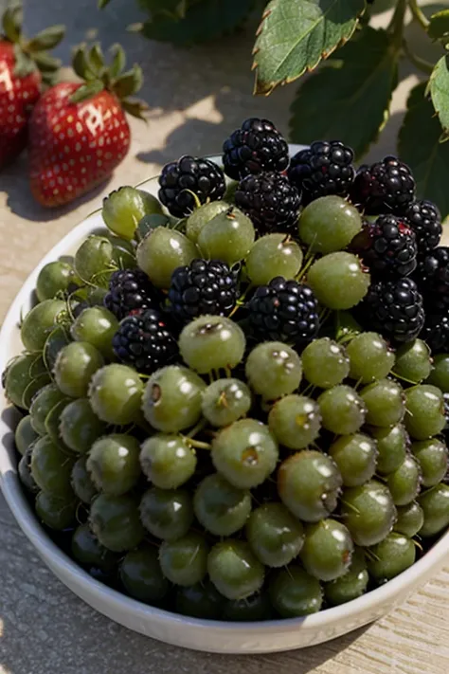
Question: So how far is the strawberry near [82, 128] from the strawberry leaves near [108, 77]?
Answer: About 21 mm

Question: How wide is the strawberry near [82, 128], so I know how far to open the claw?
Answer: About 33 mm

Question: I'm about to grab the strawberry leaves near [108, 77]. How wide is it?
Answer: About 30 mm

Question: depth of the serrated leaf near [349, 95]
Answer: About 430 mm

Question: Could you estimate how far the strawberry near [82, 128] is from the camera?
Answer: About 430 mm

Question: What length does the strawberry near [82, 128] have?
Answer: About 57 mm

